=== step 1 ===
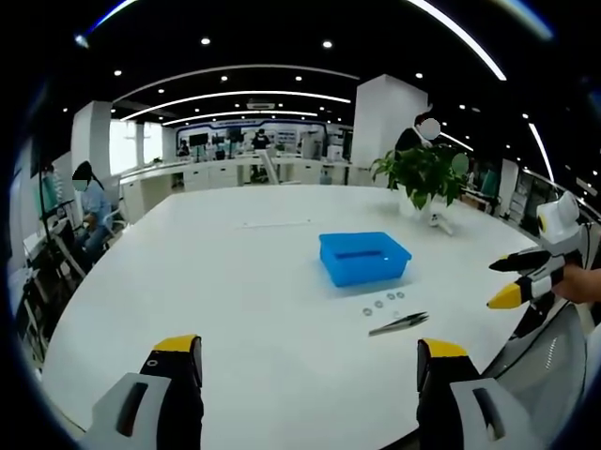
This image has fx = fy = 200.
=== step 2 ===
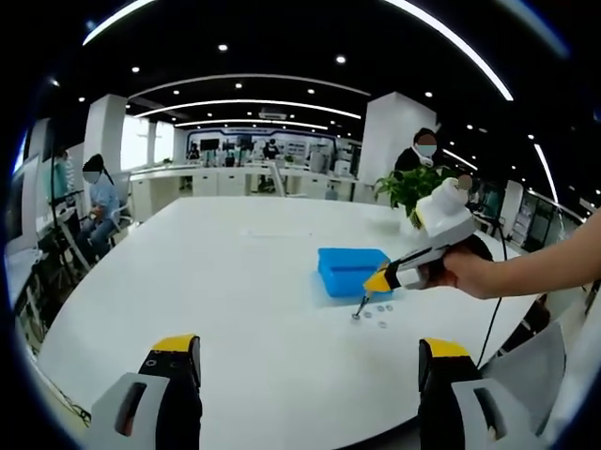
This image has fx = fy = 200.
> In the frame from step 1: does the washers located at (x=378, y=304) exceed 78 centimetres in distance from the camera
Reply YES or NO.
NO
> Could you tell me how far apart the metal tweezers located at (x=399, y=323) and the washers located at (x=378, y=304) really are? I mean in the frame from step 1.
The metal tweezers located at (x=399, y=323) and the washers located at (x=378, y=304) sit about 5.3 centimetres from each other.
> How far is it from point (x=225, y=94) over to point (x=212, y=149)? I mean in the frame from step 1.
Point (x=225, y=94) and point (x=212, y=149) are 170.6 centimetres apart.
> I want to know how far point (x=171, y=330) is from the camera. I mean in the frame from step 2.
Looking through the camera, point (x=171, y=330) is about 24.1 centimetres away.
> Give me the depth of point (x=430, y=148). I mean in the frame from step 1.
Measured from the camera, point (x=430, y=148) is 60.9 centimetres away.
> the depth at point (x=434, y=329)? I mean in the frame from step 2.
Point (x=434, y=329) is at a depth of 30.9 centimetres.
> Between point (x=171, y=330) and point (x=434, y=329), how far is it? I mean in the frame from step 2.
Point (x=434, y=329) and point (x=171, y=330) sit about 47.4 centimetres from each other.
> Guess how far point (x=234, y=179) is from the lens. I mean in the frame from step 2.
Measured from the camera, point (x=234, y=179) is 238.6 centimetres away.
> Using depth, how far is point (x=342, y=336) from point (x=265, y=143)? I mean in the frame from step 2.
The Euclidean distance from point (x=342, y=336) to point (x=265, y=143) measures 553.5 centimetres.
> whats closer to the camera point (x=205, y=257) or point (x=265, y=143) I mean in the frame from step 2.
Of point (x=205, y=257) and point (x=265, y=143), the one in front from the camera's view is point (x=205, y=257).
